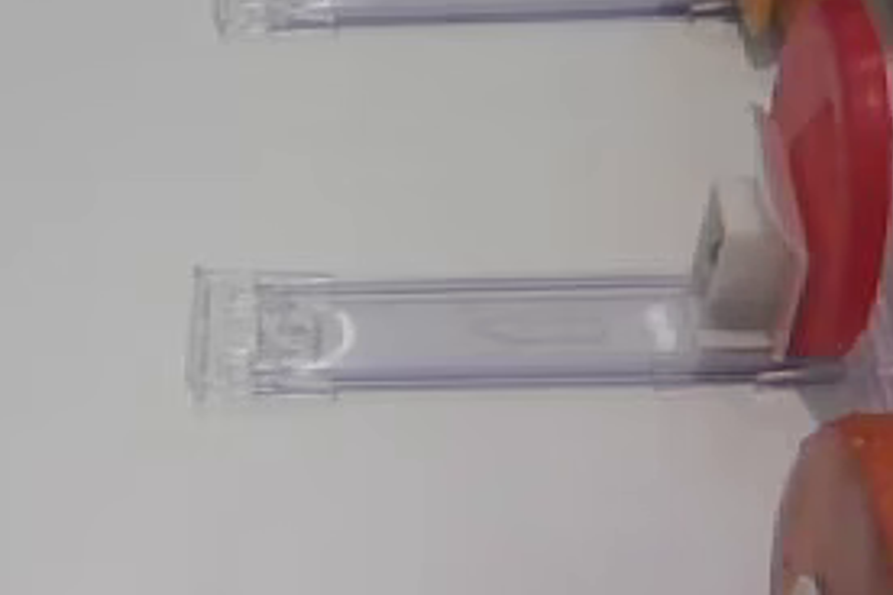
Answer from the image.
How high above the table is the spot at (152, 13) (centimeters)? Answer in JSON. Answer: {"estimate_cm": 0.0}
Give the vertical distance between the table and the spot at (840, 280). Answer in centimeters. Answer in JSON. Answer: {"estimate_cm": 4.7}
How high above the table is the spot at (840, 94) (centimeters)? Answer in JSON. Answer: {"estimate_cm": 7.9}
